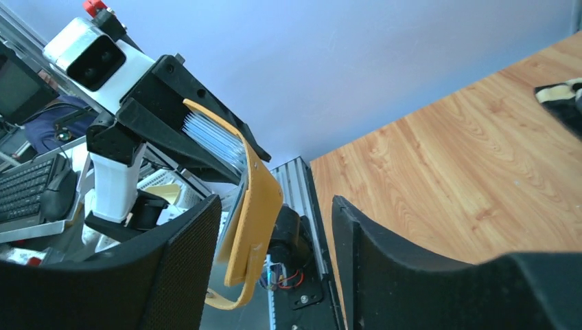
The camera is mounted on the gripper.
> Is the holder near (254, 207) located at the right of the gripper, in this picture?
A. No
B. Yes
A. No
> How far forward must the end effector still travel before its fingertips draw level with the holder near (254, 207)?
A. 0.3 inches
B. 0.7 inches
B. 0.7 inches
